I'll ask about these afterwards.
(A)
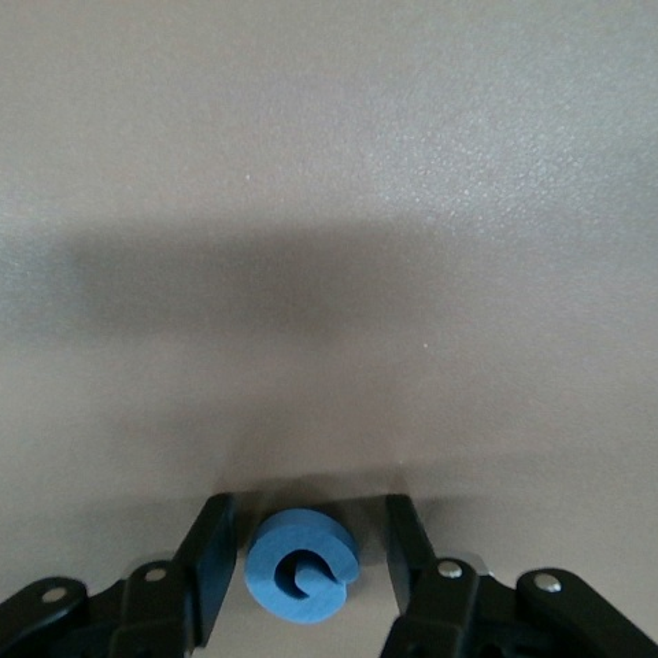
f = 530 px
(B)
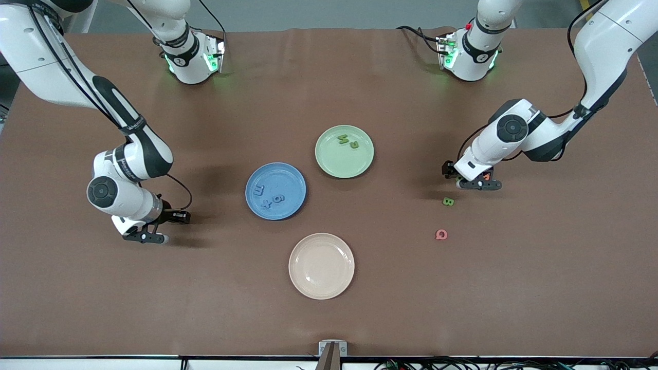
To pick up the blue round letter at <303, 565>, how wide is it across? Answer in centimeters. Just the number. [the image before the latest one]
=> 3.0
